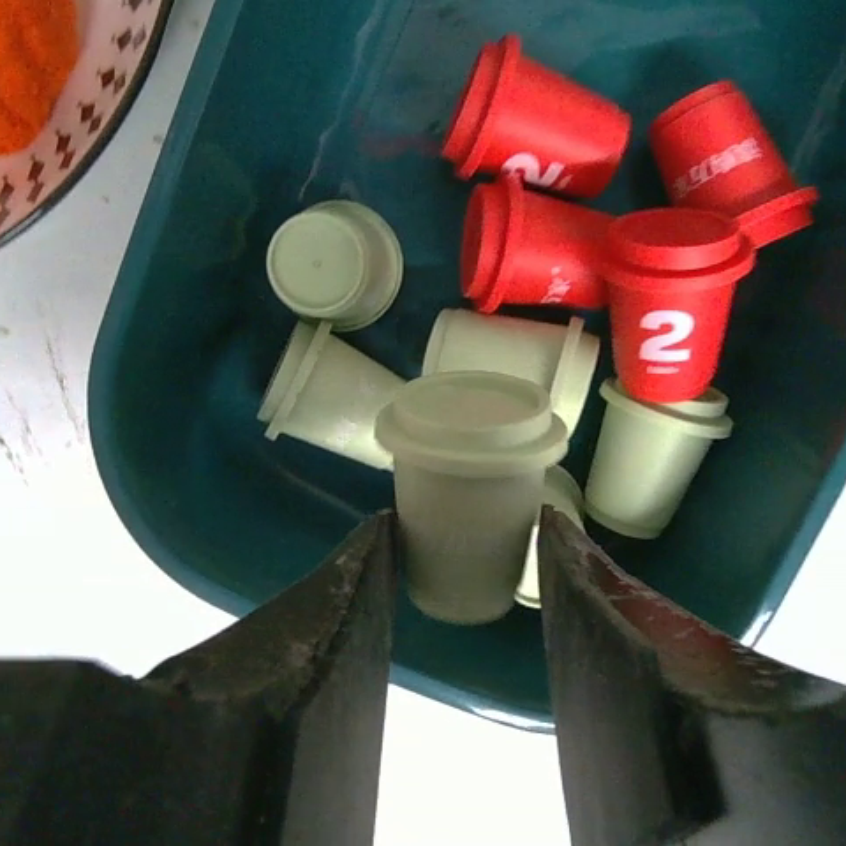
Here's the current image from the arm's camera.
Q1. How should the basket seen at 175,355 be displaced, using the camera's left/right, up/down and forward/back directions, so that it sits where the pale green capsule seen at 469,487 is? I need it in mm.
A1. right by 70, down by 28, back by 57

Q2. Is the pale green capsule less than 15 mm wide from edge to edge?
A2. nope

